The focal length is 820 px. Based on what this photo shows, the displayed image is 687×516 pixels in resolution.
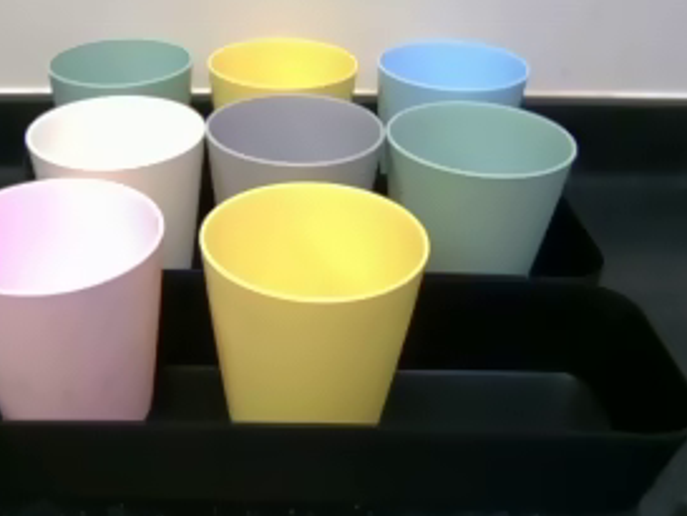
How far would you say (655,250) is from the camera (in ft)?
1.460

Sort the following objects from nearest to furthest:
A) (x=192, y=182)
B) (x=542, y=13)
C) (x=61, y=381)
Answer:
(x=61, y=381), (x=192, y=182), (x=542, y=13)

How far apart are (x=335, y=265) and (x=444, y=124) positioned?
0.105 meters

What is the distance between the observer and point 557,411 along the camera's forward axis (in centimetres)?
33.3

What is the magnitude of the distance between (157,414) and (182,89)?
172mm

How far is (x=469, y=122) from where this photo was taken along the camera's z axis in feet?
1.211

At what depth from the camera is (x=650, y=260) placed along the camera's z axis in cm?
43.7

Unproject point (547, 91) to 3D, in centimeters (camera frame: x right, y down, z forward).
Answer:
(11.5, -9.5, 49.5)

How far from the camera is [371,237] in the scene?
291mm

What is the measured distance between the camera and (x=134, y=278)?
0.247 meters

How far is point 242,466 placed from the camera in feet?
0.874

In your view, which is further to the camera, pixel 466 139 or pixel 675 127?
pixel 675 127

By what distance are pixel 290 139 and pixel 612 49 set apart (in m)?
0.216

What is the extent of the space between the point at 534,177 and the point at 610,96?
0.683 ft

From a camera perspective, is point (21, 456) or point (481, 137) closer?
point (21, 456)

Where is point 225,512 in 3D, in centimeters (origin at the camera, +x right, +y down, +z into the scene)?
(-4.1, 8.8, 27.7)

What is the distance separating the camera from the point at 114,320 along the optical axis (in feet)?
0.815

